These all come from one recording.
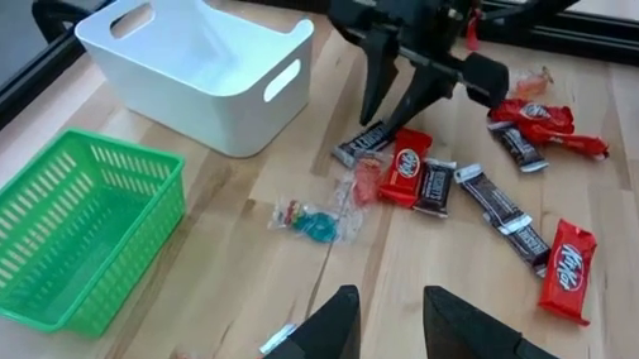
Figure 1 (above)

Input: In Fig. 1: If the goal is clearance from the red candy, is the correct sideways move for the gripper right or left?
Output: left
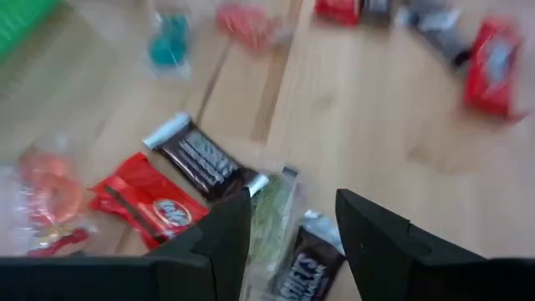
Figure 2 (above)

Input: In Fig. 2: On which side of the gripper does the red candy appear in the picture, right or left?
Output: left
